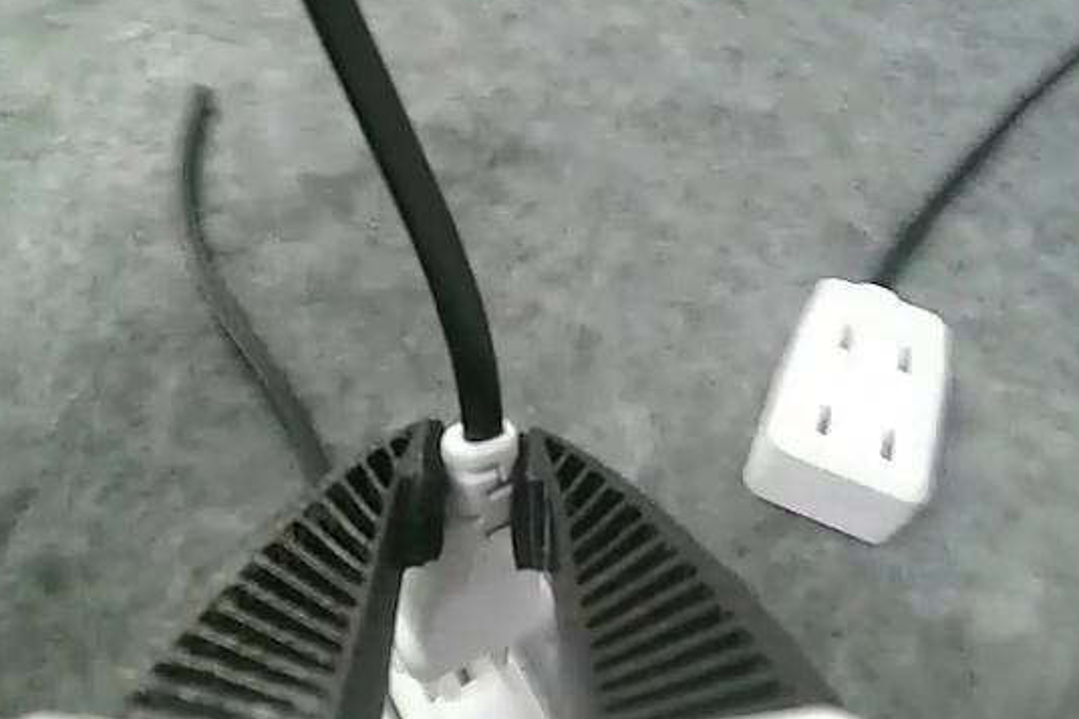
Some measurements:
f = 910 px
What size is the white outlet socket along its longest edge? Roughly is fine. Tell me briefly. Answer: Roughly 5 centimeters at its longest.
Compute the depth of the white outlet socket in camera coordinates. Roughly is fine. Tell me briefly. Answer: About 17 centimeters from the camera.
